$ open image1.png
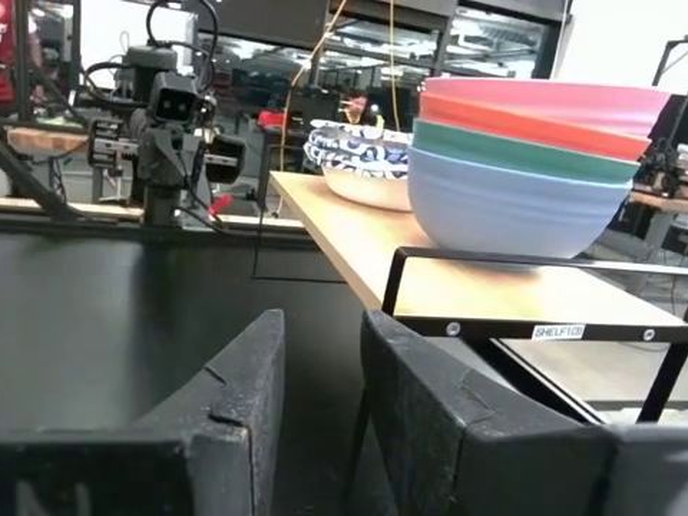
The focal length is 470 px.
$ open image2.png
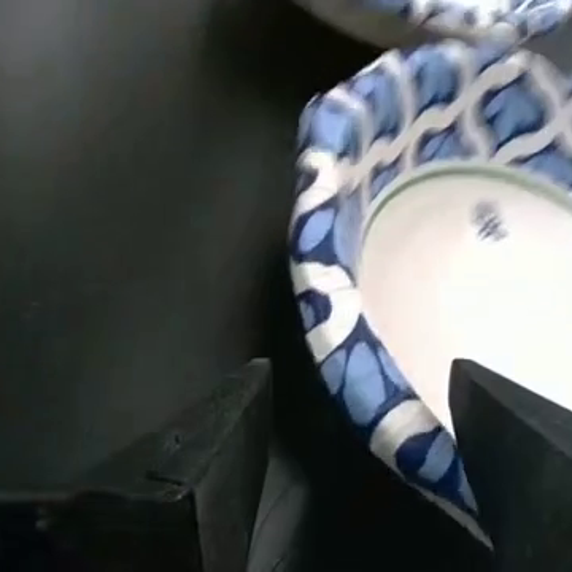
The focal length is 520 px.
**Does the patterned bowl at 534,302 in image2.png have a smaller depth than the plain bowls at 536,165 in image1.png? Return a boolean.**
True

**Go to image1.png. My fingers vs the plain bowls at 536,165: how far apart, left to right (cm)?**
right: 13.0

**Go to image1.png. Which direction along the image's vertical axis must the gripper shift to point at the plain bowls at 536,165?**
up

